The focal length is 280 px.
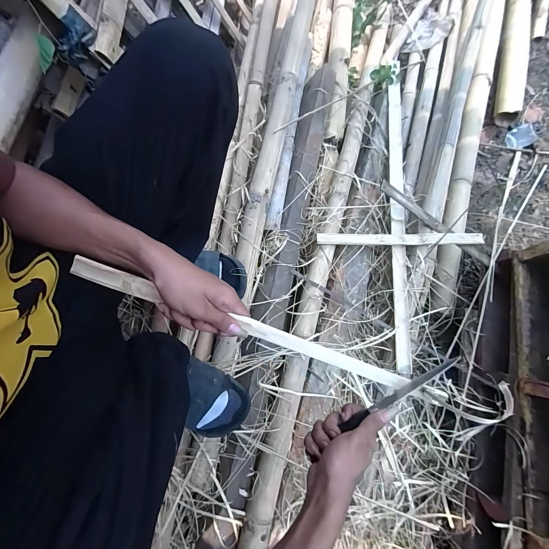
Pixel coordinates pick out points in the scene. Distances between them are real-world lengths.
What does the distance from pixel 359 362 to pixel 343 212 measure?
42.7 centimetres

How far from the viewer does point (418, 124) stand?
2.904 ft

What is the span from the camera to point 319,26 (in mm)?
932

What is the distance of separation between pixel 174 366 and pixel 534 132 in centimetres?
141.0

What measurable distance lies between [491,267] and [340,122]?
1.951 ft

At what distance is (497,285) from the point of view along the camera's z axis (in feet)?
2.51

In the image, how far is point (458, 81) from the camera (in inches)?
33.39

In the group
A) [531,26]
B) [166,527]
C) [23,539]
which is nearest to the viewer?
[23,539]

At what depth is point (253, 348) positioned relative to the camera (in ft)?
1.86

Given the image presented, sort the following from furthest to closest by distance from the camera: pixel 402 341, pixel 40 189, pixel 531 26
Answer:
pixel 531 26 → pixel 402 341 → pixel 40 189

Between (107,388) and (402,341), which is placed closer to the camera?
(107,388)

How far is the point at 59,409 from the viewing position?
266 millimetres

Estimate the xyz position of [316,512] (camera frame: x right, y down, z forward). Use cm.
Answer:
(4.3, 24.4, 28.4)

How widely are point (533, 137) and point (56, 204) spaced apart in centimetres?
143.3

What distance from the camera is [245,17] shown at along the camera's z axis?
2.961 ft

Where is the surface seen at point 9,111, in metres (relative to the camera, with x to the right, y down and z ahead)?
(-0.434, -0.268, 0.455)

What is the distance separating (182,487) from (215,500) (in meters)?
0.06

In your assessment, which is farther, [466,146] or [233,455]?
[466,146]

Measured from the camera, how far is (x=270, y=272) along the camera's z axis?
0.64 meters

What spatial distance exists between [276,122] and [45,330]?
61.5cm

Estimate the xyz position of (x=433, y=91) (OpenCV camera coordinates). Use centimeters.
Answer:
(52.2, -60.1, 90.9)

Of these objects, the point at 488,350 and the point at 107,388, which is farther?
the point at 488,350

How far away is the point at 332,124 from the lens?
0.79m
